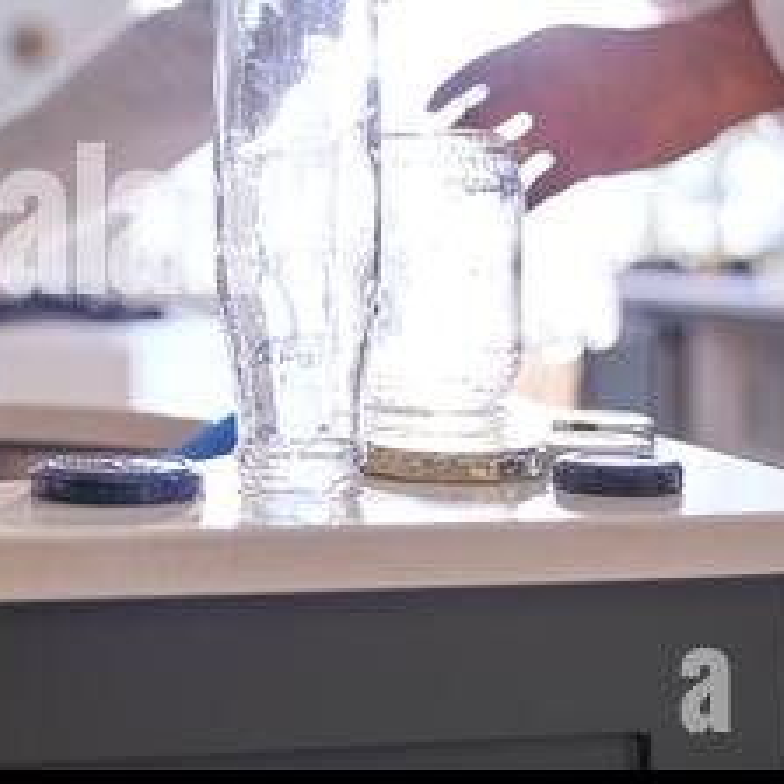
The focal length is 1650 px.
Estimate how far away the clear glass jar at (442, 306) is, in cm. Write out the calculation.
Opposite edges: (460, 130), (436, 444)
Real span ≈ 11.9 cm
Apparent span = √((460 − 436)² + (444 − 130)²) = 315 px
Depth = focal length × real span / apparent span = 1650 × 11.9 / 315 = 62.3 cm
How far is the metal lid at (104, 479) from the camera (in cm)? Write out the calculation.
Opposite edges: (29, 479), (201, 479)
Real span ≈ 5.3 cm
Apparent span = 201 − 29 = 172 px
Depth = focal length × real span / apparent span = 1650 × 5.3 / 172 = 50.8 cm
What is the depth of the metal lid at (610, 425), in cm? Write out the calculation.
Opposite edges: (552, 419), (656, 426)
Real span ≈ 4.2 cm
Apparent span = √((656 − 552)² + (426 − 419)²) = 104 px
Depth = focal length × real span / apparent span = 1650 × 4.2 / 104 = 66.6 cm
